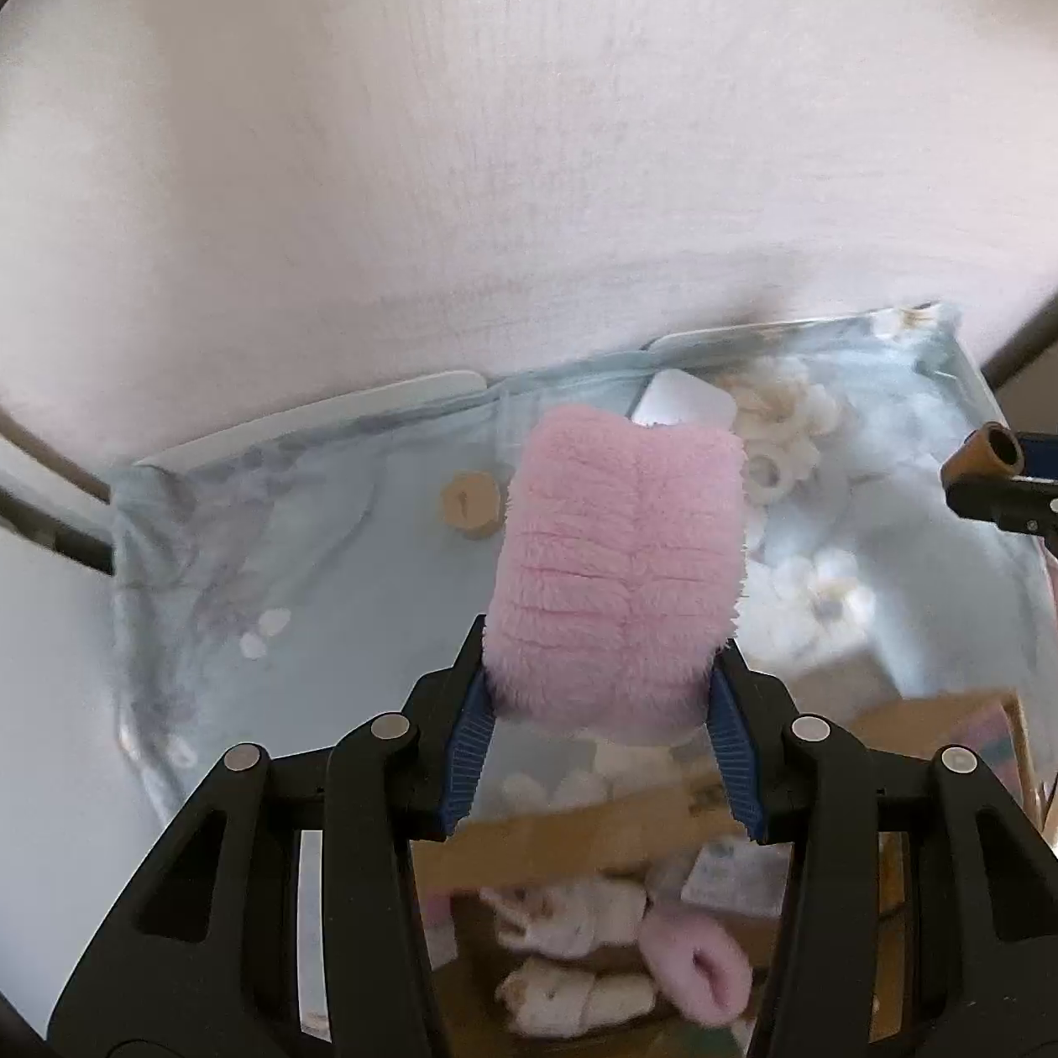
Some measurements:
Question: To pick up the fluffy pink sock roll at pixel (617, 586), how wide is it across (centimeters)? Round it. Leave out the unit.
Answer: 5

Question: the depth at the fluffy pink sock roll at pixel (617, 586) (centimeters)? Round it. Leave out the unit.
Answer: 11

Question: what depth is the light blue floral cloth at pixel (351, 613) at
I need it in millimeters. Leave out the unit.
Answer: 295

